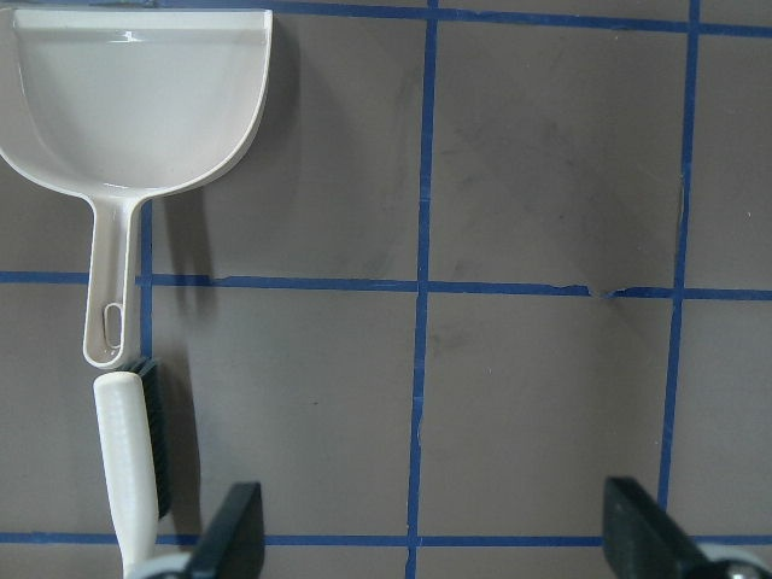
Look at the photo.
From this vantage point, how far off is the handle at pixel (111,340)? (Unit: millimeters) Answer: The depth of the handle at pixel (111,340) is 448 mm.
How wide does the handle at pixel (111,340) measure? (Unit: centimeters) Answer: The true width of the handle at pixel (111,340) is 3.2 cm.
